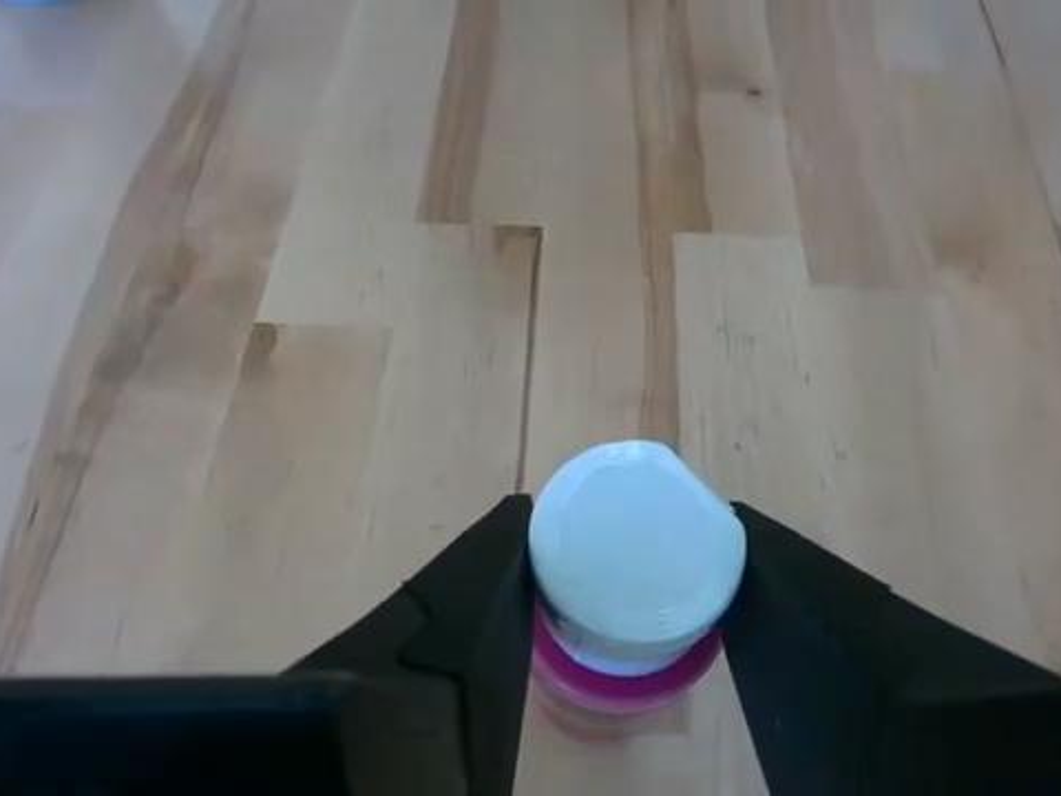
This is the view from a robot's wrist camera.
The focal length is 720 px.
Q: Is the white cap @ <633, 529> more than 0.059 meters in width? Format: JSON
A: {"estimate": false}
